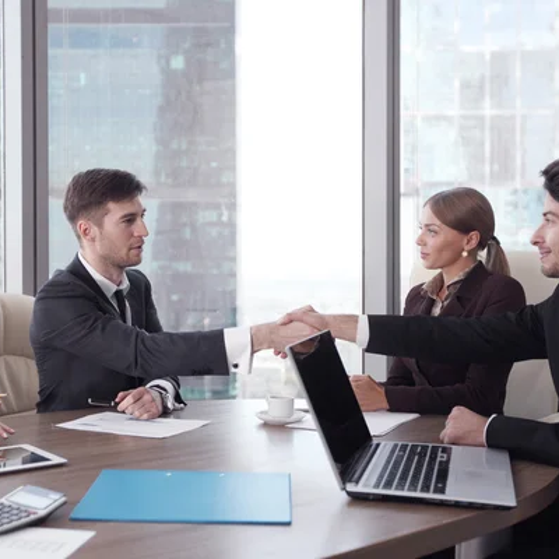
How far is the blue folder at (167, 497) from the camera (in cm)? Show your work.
Edges: (84, 494), (291, 499)
True size: about 35.3 cm
Apparent size = sqrt((291 - 84)^2 + (499 - 494)^2) = 207 px
Focal length: about 850 px
Depth = focal length * true size / apparent size = 850 * 35.3 / 207 = 145.0 cm
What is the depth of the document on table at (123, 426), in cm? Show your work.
Edges: (56, 426), (209, 422)
True size: about 38.4 cm
Apparent size = sqrt((209 - 56)^2 + (426 - 422)^2) = 153 px
Depth = focal length * true size / apparent size = 850 * 38.4 / 153 = 213.3 cm
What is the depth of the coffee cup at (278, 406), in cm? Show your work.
Edges: (267, 406), (294, 406)
True size: about 6.8 cm
Apparent size = 294 - 267 = 27 px
Depth = focal length * true size / apparent size = 850 * 6.8 / 27 = 214.1 cm
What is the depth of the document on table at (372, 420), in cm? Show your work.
Edges: (285, 426), (419, 416)
True size: about 34.3 cm
Apparent size = sqrt((419 - 285)^2 + (426 - 416)^2) = 134 px
Depth = focal length * true size / apparent size = 850 * 34.3 / 134 = 217.6 cm
